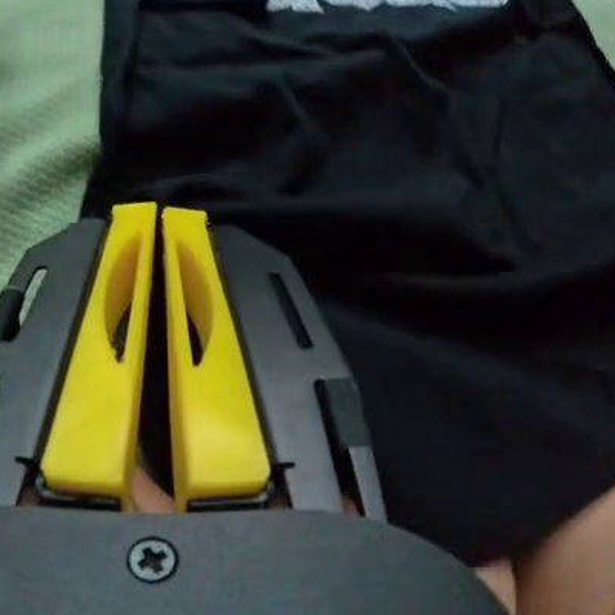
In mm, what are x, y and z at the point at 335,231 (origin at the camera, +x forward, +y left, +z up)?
(305, -21, 52)

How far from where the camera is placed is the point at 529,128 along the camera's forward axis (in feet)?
1.34

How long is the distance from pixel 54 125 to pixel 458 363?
344mm

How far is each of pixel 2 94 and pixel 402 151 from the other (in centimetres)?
33.3

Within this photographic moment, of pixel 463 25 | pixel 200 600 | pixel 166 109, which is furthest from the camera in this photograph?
pixel 463 25

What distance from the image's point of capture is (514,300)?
0.33 m

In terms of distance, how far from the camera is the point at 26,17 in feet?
0.87

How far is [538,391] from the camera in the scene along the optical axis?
0.31 meters

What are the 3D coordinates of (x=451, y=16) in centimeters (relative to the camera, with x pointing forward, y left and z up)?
(40.1, -17.8, 29.6)

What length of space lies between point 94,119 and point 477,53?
39.3 cm

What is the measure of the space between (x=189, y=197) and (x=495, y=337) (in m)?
0.25

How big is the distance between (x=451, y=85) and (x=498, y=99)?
0.06m

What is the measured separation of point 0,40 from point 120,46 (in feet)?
0.38

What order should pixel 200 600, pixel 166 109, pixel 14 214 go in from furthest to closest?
pixel 166 109 → pixel 14 214 → pixel 200 600

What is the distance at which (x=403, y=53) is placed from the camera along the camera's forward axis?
36.1 cm

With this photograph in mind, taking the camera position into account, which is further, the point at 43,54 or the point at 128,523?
the point at 43,54

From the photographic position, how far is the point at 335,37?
35.1cm

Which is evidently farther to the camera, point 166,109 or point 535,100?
point 535,100

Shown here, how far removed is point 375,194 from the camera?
1.062ft

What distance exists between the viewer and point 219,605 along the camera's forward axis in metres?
0.05

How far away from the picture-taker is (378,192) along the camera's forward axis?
1.071 feet

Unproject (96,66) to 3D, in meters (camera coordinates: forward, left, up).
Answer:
(0.278, 0.160, 0.192)

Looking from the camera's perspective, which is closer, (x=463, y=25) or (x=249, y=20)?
(x=249, y=20)
